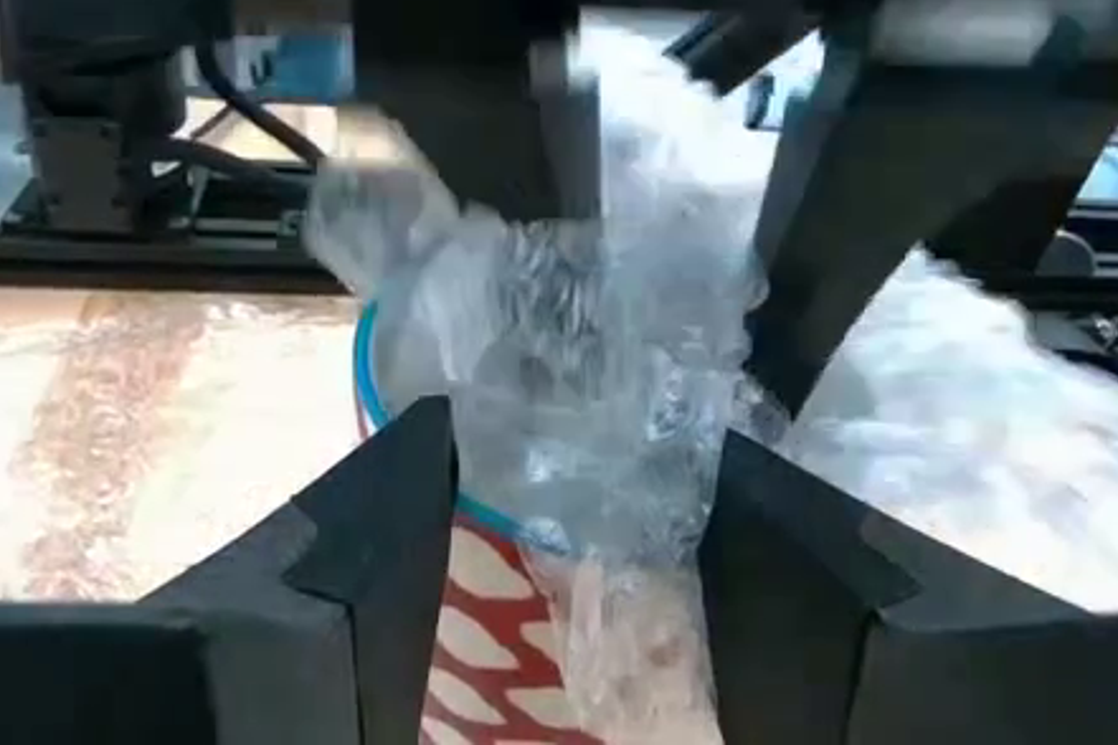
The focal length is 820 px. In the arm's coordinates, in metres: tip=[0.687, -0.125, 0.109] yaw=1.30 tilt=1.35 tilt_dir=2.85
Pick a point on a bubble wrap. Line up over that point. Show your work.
Bubble wrap: pixel (607, 376)
Where the gripper would land: (562, 440)
Offset right in the picture ≈ 0.006 m
Offset up in the picture ≈ 0.003 m
Picture right, in the arm's axes = (cos(yaw), sin(yaw)) = (cos(1.30), sin(1.30)) = (0.267, 0.964)
Picture up, in the arm's axes = (-sin(yaw), cos(yaw)) = (-0.964, 0.267)
Move = offset right · picture right + offset up · picture up = 0.006 · (0.267, 0.964) + 0.003 · (-0.964, 0.267) = (-0.001, 0.007) m
Target = tip + move = (0.687, -0.125) + (-0.001, 0.007) = (0.686, -0.118) m
Distance to move = √((-0.001)² + 0.007²) = 0.007 m
Lined up before the move (within 0.02 m)? 0.007 < 0.02, so yes
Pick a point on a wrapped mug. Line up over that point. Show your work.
Wrapped mug: pixel (493, 596)
Where the gripper would land: (562, 440)
Offset right in the picture ≈ -0.007 m
Offset up in the picture ≈ -0.012 m
Picture right, in the arm's axes = (cos(yaw), sin(yaw)) = (cos(1.30), sin(1.30)) = (0.267, 0.964)
Picture up, in the arm's axes = (-sin(yaw), cos(yaw)) = (-0.964, 0.267)
Move = offset right · picture right + offset up · picture up = -0.007 · (0.267, 0.964) + (-0.012) · (-0.964, 0.267) = (0.010, -0.010) m
Target = tip + move = (0.687, -0.125) + (0.010, -0.010) = (0.697, -0.135) m
Distance to move = √(0.010² + (-0.010)²) = 0.014 m
Lined up before the move (within 0.02 m)? 0.014 < 0.02, so yes
